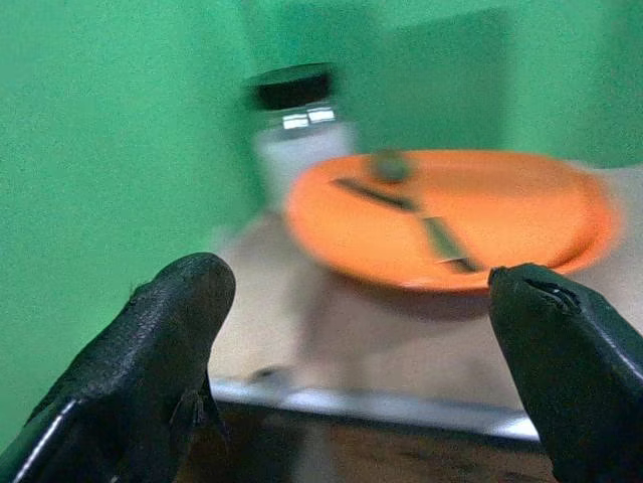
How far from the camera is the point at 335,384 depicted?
273 mm

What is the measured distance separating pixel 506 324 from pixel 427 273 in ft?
0.542

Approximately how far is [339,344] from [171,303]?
0.238m

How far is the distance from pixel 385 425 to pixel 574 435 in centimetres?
19.9

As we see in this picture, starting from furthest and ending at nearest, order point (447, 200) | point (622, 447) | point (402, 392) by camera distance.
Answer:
point (447, 200) > point (402, 392) > point (622, 447)

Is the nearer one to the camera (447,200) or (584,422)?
(584,422)

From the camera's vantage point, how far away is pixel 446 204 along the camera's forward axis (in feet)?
1.089

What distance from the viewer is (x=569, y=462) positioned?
69 mm

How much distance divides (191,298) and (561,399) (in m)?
0.070

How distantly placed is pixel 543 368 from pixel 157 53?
1.284ft

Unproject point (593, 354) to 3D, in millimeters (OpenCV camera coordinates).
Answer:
(43, 18, 65)

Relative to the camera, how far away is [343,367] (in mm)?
282

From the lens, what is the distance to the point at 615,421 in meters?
0.061

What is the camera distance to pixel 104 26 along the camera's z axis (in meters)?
0.315

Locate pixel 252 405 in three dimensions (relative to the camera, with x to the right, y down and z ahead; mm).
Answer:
(-48, 112, 278)

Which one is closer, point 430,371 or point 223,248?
point 430,371

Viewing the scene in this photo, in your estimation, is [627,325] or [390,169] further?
[390,169]

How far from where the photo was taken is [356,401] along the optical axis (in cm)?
26.1

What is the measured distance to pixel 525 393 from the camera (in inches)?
3.21

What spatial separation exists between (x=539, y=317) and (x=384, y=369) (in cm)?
20.8

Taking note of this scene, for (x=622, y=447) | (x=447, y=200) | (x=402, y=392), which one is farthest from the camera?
(x=447, y=200)

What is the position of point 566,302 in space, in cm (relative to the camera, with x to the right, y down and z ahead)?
(4.5, 1.1, 7.6)

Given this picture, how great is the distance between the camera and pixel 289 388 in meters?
0.278
